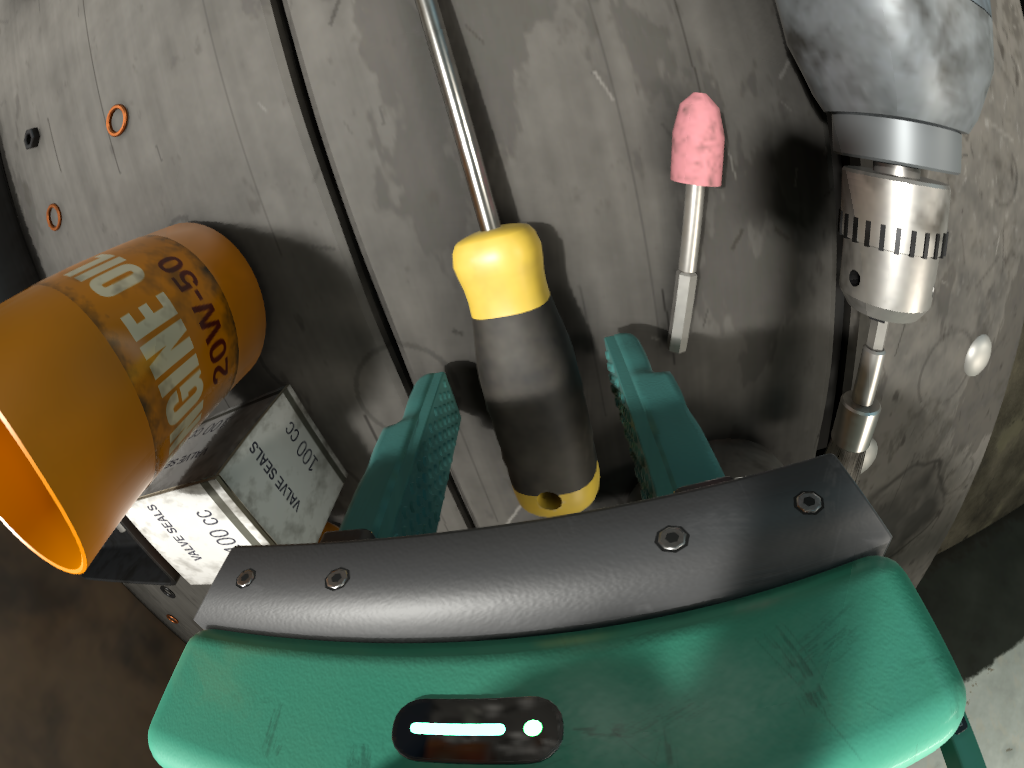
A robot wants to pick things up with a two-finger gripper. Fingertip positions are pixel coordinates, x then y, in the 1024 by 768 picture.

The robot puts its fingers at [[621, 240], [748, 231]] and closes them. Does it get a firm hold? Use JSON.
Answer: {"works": true}

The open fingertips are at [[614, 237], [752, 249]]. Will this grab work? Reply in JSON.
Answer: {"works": true}

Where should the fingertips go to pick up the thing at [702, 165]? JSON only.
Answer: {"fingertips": [[646, 226], [727, 233]]}

